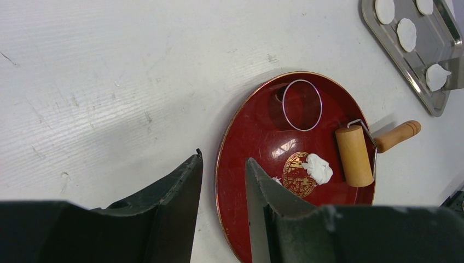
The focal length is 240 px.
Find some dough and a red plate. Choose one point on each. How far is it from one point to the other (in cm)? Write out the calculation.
Dough: pixel (406, 31), depth ≈ 49.8 cm
Red plate: pixel (258, 138), depth ≈ 32.7 cm
Gap across the image ≈ 40.5 cm
Depth gap = 49.8 - 32.7 = 17.1 cm
Straight-line distance = sqrt(gap across the image^2 + depth gap^2) = sqrt(40.5^2 + 17.1^2) = 44.0 cm
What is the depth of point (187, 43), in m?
0.287
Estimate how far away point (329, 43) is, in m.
0.398
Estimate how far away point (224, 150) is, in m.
0.303
